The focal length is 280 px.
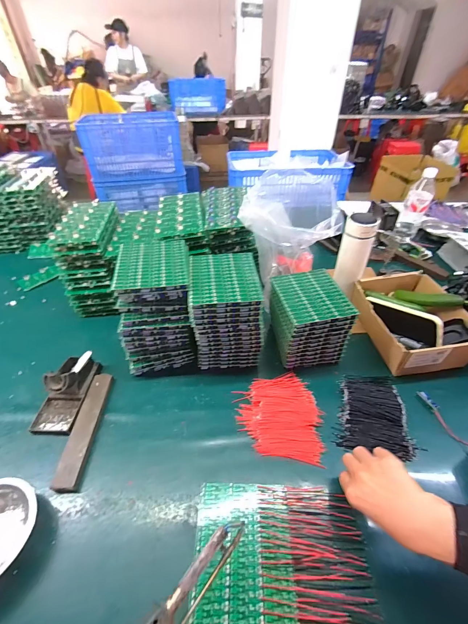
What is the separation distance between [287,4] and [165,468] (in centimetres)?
202.6

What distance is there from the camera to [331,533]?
374mm

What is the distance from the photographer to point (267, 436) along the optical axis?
48.0 centimetres

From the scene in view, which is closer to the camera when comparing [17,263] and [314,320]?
[314,320]

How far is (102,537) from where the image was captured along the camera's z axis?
1.257 feet

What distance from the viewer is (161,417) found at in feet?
1.692

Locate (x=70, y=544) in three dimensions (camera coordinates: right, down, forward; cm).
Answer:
(-21.7, 30.9, 37.7)

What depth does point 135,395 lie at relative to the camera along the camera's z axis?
1.825 ft

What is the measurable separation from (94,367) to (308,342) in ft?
1.420

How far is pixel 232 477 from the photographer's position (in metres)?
0.445

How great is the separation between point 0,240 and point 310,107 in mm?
1691

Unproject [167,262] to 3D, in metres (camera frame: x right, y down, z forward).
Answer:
(-0.122, -0.091, 0.522)

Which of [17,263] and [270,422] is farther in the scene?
[17,263]

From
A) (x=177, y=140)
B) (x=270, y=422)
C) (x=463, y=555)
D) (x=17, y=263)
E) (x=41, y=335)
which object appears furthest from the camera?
(x=177, y=140)

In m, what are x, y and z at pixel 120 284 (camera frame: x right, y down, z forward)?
(-0.186, -0.046, 0.467)

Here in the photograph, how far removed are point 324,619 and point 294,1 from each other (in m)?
2.126

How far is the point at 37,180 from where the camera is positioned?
0.887 metres

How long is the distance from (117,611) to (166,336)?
0.364 metres

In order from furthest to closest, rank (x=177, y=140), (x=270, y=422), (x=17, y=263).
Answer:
(x=177, y=140) > (x=17, y=263) > (x=270, y=422)

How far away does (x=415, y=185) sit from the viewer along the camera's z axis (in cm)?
85.3

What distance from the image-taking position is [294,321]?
0.501 m

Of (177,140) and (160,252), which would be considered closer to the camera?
(160,252)

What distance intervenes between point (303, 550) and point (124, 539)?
23.6 centimetres
